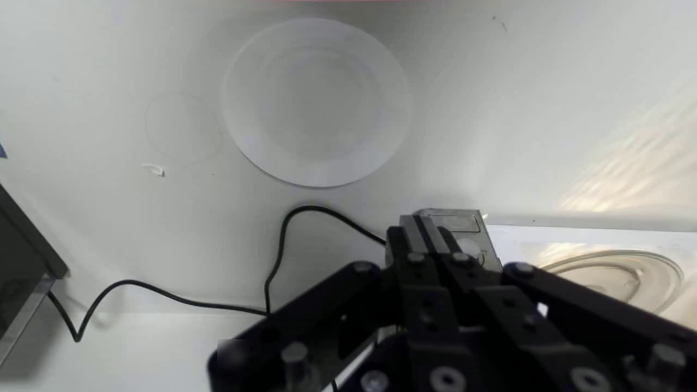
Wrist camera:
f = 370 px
Query: Quick check: width of the white round plate located at [316, 98]? [meters]
Result: Roughly 0.19 metres.
Query: Guess how far the white round plate located at [316, 98] is from the lens. [meters]
Result: Maybe 0.38 metres.
